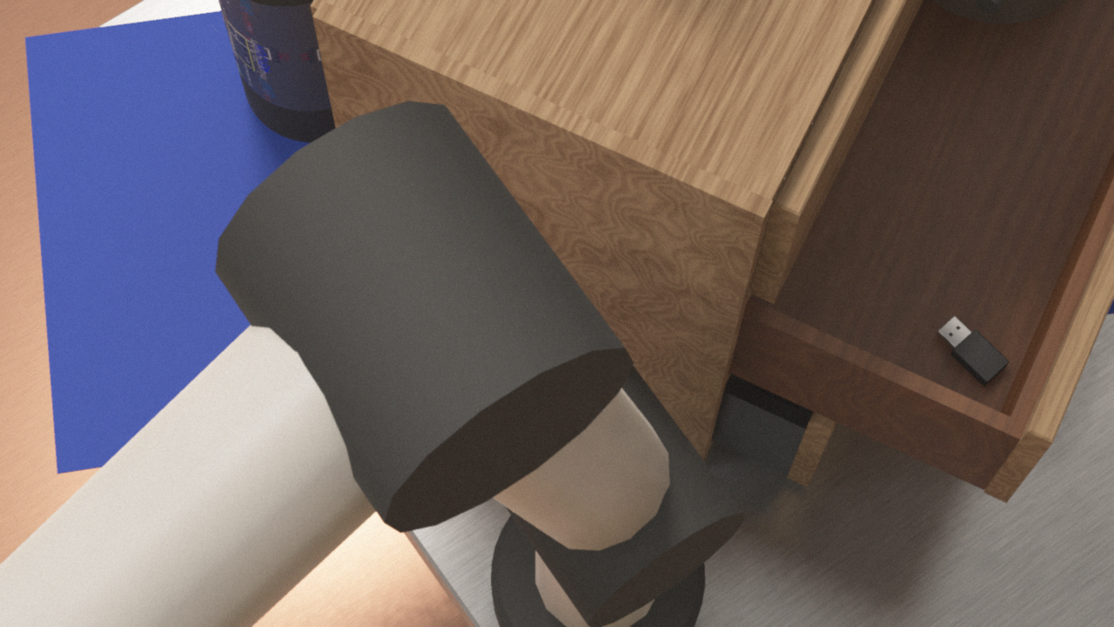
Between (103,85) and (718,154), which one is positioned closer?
(718,154)

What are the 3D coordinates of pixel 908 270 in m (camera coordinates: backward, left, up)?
(-1.009, -0.178, 0.022)

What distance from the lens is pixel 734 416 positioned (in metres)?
1.042

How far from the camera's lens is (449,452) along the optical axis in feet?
1.772

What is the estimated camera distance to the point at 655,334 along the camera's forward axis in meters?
0.951

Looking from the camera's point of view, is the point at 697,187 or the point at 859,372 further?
the point at 859,372

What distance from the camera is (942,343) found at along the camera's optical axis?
99.4 cm

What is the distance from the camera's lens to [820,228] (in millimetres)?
1017

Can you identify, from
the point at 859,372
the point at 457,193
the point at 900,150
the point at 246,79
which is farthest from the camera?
the point at 246,79

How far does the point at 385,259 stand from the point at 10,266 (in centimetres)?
137.8

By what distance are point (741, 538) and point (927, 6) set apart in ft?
0.993

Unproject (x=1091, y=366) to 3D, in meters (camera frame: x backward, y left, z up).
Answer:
(-1.118, -0.300, -0.030)

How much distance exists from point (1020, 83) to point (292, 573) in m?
0.603

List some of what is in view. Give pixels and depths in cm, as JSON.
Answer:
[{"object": "plug", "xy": [973, 351], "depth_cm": 98.4}]

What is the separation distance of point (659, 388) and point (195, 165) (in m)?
0.325

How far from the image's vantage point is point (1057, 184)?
102.7cm

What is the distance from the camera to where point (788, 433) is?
102.6 cm

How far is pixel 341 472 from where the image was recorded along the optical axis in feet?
1.838
